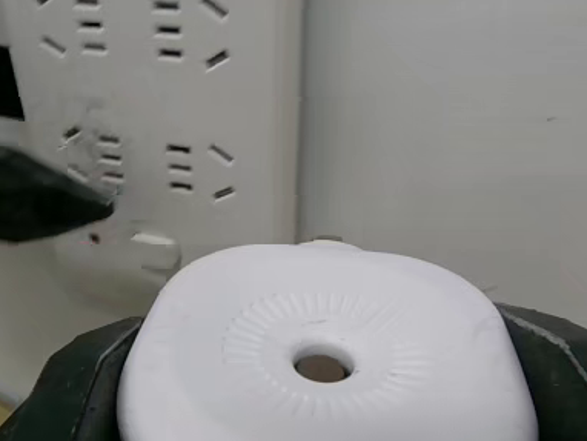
**Is it more than 5.1 cm from the camera to the spot at [105, 429]?**
yes

**Is it more than 12 cm from the camera to the spot at [83, 82]?**
yes

**Is it more than 15 cm from the camera to the spot at [145, 377]?**
no

**Is it more than 20 cm from the camera to the spot at [217, 306]?**
no

**Is it more than 7.9 cm from the camera to the spot at [31, 440]?**
no

